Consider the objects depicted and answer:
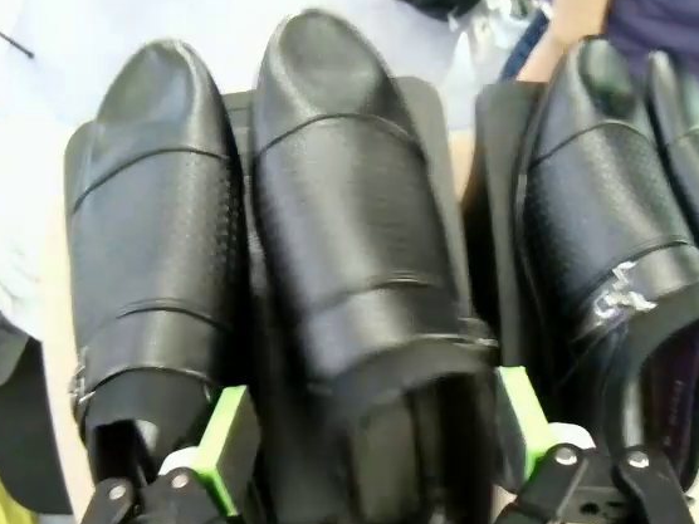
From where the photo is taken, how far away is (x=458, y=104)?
1.385 m

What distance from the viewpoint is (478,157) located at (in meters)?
0.245

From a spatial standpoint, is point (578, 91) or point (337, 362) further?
point (578, 91)

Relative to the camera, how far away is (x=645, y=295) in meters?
0.166

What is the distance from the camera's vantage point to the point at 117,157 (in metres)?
0.186

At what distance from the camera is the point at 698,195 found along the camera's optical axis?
20.5 cm

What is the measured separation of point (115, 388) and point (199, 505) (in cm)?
6.6

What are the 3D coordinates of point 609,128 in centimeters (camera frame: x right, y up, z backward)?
(13.3, 6.9, -20.1)

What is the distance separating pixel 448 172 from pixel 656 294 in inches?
4.87

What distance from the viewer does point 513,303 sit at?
0.231 m

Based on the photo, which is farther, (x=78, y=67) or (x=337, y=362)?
(x=78, y=67)

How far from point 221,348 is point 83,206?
0.348ft

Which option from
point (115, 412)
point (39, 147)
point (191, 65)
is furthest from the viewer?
point (39, 147)

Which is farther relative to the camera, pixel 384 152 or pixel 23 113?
pixel 23 113

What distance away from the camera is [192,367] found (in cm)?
14.0

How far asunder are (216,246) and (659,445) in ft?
0.809

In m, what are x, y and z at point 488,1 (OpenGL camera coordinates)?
(0.484, 0.926, -1.384)

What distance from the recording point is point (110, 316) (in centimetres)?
15.7

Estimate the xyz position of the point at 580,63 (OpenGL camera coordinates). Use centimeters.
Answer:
(12.7, 11.1, -21.3)

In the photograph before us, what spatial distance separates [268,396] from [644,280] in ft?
0.617

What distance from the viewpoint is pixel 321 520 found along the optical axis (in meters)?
0.225

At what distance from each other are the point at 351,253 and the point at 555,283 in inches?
4.51

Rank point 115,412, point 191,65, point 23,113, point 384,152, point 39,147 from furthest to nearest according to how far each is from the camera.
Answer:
1. point 23,113
2. point 39,147
3. point 191,65
4. point 384,152
5. point 115,412
